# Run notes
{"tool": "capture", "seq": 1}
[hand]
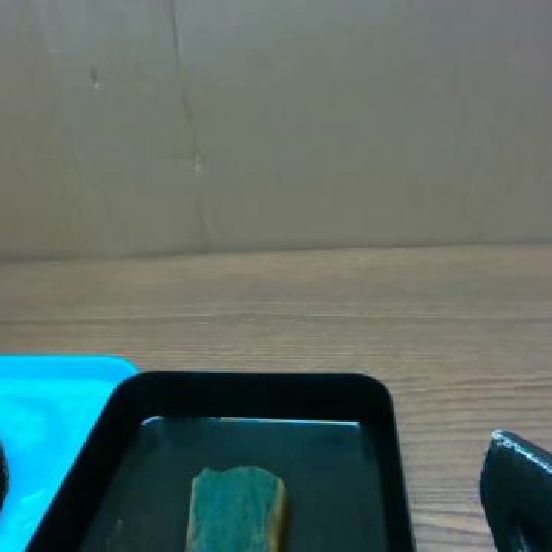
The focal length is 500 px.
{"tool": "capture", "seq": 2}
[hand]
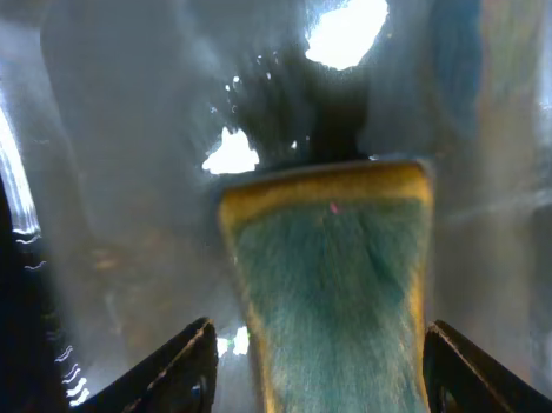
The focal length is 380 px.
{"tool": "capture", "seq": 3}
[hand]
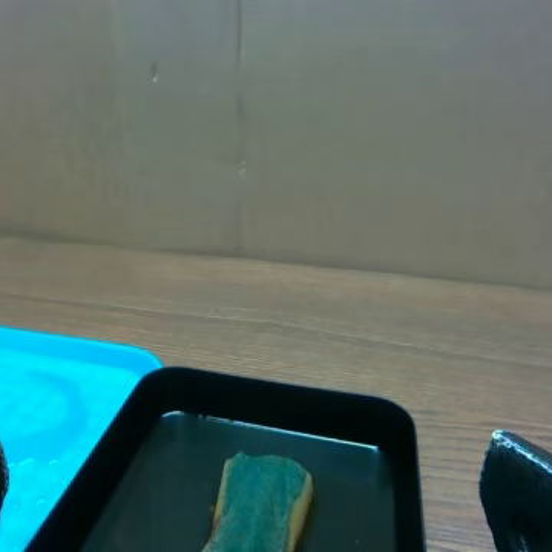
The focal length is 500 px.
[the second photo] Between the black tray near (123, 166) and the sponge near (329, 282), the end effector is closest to the sponge.
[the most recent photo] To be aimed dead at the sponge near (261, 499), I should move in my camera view down.
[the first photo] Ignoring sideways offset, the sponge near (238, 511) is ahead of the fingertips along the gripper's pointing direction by 11 cm.
